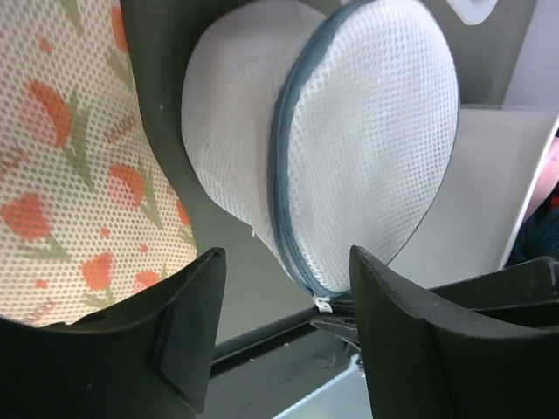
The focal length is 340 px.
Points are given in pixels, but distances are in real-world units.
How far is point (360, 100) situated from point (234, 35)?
8.4cm

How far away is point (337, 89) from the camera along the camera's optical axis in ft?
0.49

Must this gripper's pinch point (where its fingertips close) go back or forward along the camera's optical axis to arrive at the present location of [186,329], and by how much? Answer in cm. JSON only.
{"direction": "back", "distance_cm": 5.7}

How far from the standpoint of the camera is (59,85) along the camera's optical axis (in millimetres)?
152

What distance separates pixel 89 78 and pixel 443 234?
0.35 m

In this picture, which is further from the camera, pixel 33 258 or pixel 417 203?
pixel 417 203

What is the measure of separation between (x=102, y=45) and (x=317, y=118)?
4.23 inches

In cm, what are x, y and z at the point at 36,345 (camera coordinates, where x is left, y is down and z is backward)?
(3.1, 1.7, -4.3)

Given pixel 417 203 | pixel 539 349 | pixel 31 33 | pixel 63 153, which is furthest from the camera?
pixel 417 203

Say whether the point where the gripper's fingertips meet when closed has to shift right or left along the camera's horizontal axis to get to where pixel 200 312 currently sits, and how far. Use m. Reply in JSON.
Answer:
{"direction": "left", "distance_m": 0.027}

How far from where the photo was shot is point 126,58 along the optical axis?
0.17 m

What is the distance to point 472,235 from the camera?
34.1 centimetres

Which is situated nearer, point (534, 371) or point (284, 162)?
point (534, 371)

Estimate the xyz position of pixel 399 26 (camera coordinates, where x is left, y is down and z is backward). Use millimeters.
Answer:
(-53, -83, -154)

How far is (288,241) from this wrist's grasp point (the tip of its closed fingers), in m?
0.01

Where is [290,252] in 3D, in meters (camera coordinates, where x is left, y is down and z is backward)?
(-0.003, 0.021, -0.166)

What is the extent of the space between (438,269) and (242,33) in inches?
12.64

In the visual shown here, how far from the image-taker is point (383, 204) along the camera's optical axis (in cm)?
20.5

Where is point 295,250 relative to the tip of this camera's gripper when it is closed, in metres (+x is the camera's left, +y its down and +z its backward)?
(-0.005, 0.001, -0.016)

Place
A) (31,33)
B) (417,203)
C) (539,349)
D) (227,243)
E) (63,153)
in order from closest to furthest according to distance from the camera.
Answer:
(539,349)
(31,33)
(63,153)
(417,203)
(227,243)

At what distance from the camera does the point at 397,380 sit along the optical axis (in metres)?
0.08

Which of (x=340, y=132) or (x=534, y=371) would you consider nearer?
(x=534, y=371)

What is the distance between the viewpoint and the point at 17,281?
0.16 metres

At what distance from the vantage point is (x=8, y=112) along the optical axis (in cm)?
14.1

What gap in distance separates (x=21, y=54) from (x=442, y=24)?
44.3 centimetres

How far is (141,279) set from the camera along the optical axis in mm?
214

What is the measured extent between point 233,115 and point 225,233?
0.489ft
